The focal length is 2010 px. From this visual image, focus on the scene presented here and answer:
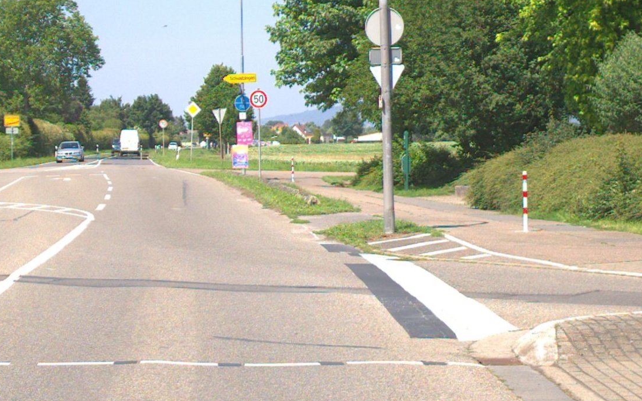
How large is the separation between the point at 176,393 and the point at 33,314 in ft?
17.3

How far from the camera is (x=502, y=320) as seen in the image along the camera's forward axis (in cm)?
1630

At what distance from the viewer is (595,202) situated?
115 ft

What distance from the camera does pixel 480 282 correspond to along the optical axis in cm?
2098

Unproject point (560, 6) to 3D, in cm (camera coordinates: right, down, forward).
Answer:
(652, -525, 5459)

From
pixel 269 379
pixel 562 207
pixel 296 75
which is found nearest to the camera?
pixel 269 379

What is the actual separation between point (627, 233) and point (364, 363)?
55.3ft

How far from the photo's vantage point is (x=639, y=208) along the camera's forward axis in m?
33.2

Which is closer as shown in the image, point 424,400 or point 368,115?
point 424,400

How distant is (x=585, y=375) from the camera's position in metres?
12.8

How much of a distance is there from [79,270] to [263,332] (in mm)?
7247

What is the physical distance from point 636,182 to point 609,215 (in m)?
0.75

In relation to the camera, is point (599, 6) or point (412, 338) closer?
point (412, 338)

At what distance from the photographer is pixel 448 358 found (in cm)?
1370

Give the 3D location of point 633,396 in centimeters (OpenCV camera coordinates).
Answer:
(182, 113, 1175)

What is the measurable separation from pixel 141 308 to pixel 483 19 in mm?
41188

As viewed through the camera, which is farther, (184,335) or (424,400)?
(184,335)

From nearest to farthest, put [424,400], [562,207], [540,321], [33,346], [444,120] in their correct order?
[424,400], [33,346], [540,321], [562,207], [444,120]

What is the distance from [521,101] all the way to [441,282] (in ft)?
118

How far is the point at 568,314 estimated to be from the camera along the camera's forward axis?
16.7m

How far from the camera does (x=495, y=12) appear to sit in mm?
57028

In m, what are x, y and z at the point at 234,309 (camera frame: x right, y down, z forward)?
(-0.75, 0.94, 17.51)

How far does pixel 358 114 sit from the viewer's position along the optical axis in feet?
236
